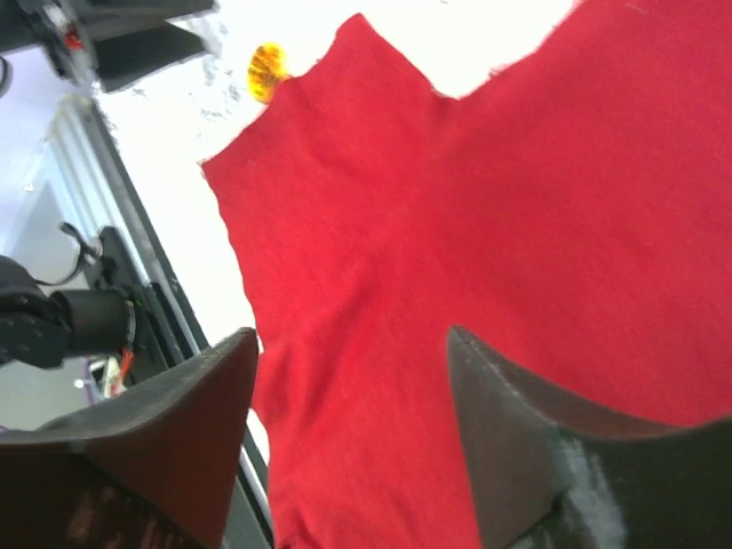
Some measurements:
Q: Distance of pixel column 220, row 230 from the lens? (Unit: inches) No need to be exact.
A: about 14in
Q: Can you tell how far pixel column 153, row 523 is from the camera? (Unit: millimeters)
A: about 77mm
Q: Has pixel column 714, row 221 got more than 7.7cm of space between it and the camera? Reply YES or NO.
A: YES
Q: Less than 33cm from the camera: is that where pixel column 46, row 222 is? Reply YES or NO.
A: NO
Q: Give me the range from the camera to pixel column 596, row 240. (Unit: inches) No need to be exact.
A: about 8in
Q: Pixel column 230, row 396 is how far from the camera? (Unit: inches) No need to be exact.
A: about 5in
